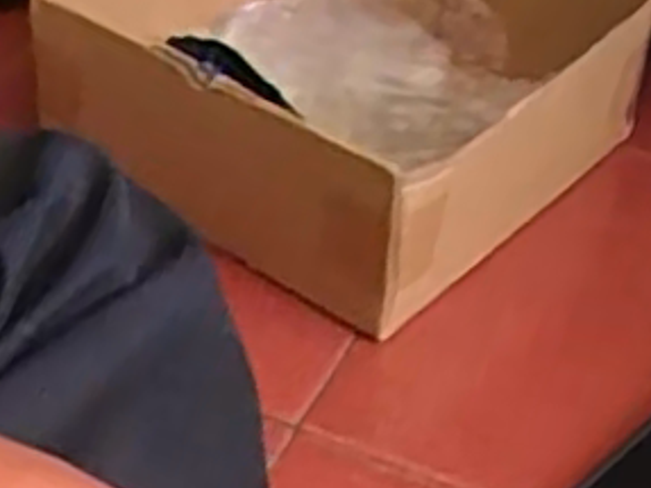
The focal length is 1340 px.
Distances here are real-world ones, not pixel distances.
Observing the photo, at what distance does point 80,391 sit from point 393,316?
1.173 feet

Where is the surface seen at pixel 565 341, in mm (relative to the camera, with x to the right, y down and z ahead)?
(120, 49, 669)

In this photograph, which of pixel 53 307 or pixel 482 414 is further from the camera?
pixel 482 414

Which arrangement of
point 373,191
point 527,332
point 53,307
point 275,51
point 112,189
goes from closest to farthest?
point 53,307, point 112,189, point 373,191, point 527,332, point 275,51

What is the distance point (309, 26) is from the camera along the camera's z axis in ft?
2.80

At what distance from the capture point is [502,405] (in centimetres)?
63.9

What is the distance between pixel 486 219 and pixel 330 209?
3.60 inches

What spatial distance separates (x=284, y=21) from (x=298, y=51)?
2.8 cm

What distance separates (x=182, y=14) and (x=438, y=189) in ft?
0.88

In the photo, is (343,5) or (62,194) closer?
(62,194)

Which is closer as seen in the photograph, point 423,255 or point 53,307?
point 53,307

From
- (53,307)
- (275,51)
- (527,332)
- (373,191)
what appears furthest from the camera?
(275,51)

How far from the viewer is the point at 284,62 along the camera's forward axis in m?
0.83

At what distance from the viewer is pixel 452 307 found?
0.68m

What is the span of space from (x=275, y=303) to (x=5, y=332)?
40.1 cm

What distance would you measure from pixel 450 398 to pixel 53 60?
0.979 ft

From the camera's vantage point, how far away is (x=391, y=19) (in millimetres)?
836

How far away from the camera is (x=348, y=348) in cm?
66.0

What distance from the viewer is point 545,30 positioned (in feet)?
2.54

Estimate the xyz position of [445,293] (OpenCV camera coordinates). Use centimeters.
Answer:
(6.1, 2.5, 67.9)

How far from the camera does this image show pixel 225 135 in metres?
0.67

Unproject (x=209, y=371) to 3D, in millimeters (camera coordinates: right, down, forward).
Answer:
(-30, 33, 347)

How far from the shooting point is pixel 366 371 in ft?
2.11
